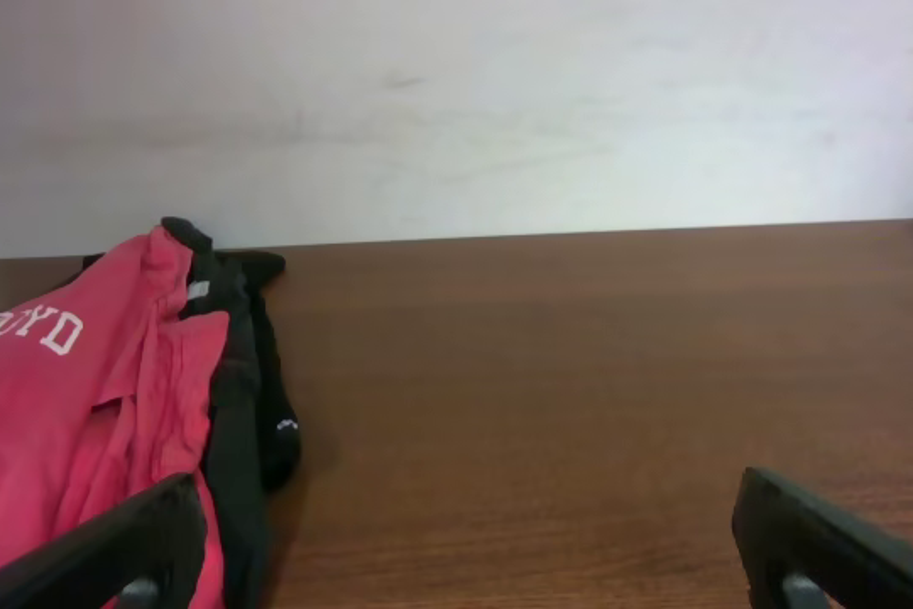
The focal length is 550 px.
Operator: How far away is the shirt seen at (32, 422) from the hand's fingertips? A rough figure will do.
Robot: Close to 13 inches.
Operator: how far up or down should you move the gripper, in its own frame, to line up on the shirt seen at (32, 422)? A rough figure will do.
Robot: Move the gripper 5 inches down.
